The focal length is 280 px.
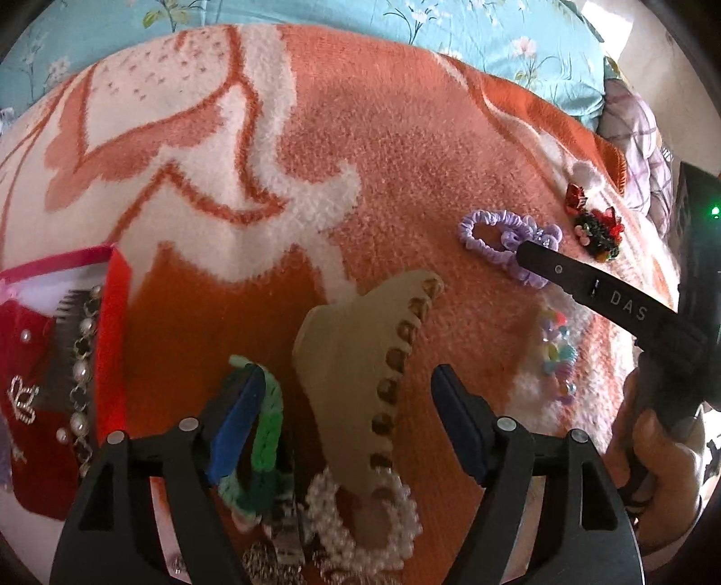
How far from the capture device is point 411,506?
3.79 inches

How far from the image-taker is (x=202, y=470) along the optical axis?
0.058 m

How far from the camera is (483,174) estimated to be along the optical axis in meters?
0.209

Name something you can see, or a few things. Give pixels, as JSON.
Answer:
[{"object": "green braided bracelet", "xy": [266, 432]}, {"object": "red bow", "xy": [32, 405]}, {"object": "dark comb", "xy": [75, 324]}, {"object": "pearl bracelet", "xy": [361, 531]}]

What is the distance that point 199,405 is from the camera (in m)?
0.121

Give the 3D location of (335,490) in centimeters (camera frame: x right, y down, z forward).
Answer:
(-0.5, 9.1, 10.5)

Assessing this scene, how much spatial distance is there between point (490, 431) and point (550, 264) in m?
0.119

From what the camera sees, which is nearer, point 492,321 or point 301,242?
point 492,321

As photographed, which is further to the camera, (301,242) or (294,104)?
(294,104)

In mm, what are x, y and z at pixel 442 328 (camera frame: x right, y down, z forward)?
(55, 19, 152)

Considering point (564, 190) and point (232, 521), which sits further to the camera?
point (564, 190)

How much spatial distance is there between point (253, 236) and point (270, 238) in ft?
0.039

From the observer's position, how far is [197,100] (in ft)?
0.632

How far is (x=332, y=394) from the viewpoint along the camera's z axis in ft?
0.360

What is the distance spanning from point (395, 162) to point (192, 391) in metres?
0.214

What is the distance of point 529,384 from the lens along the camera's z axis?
13.6cm

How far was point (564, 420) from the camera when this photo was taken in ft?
0.407

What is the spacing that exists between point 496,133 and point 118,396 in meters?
0.402
